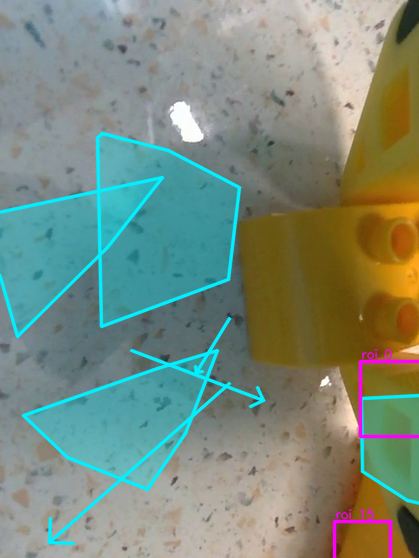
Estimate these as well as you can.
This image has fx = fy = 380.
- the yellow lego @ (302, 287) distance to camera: 73 mm
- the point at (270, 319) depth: 79 mm
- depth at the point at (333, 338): 74 mm
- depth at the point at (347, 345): 76 mm
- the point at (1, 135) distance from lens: 66 mm
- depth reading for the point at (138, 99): 75 mm
